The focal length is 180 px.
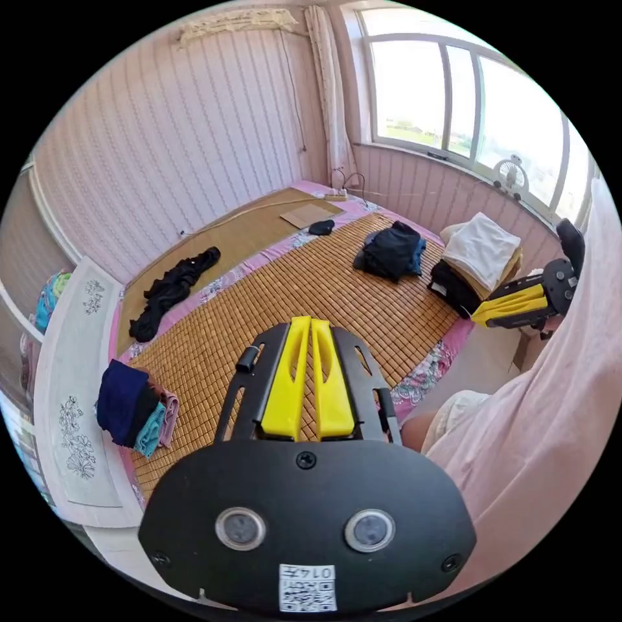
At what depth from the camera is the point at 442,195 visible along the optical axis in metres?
1.119

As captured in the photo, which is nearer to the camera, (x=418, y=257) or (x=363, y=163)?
(x=418, y=257)

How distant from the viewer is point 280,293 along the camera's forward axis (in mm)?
842

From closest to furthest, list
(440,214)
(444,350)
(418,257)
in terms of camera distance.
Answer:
(444,350) → (418,257) → (440,214)

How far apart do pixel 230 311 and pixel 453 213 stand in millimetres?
1855

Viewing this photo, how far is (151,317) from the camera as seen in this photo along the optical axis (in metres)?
0.829

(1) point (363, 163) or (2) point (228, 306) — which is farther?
(1) point (363, 163)

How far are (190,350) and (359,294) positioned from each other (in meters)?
0.831

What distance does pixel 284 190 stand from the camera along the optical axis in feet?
5.199

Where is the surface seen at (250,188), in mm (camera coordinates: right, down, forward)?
(-632, -1294, 1510)

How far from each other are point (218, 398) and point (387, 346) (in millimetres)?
680

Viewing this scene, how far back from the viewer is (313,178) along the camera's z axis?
5.836 ft

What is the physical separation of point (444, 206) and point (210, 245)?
199.2 centimetres

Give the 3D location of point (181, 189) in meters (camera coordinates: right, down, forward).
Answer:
(-1.174, -1.133, 1.130)

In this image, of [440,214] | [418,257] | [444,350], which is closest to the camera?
[444,350]

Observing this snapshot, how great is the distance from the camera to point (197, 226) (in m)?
1.449

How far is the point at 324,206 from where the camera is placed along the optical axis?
1.257 metres

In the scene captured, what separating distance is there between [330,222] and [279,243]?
360 mm

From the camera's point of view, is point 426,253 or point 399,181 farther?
point 399,181

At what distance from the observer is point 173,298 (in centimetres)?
90.4

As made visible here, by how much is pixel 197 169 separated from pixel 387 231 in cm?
167.5

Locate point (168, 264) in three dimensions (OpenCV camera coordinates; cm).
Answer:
(-123.0, -43.8, 122.0)

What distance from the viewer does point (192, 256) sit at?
1188mm
